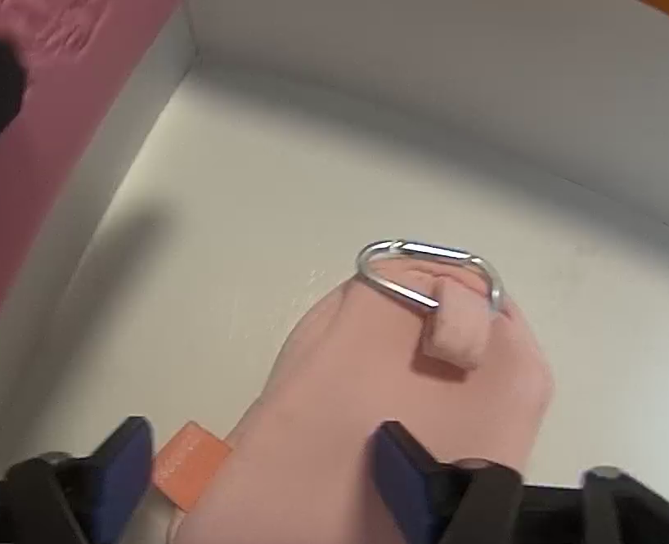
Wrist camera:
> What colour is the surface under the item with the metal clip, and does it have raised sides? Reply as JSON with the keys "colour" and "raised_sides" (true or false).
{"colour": "white", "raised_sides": true}
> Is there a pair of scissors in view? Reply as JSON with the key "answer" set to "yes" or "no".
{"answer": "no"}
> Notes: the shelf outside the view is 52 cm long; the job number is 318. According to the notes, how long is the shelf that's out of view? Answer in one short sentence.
The shelf is 52 cm long.
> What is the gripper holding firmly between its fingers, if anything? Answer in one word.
Nothing
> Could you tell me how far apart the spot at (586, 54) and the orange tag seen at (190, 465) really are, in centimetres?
17.6 cm.
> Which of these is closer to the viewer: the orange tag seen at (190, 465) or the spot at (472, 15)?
The orange tag seen at (190, 465).
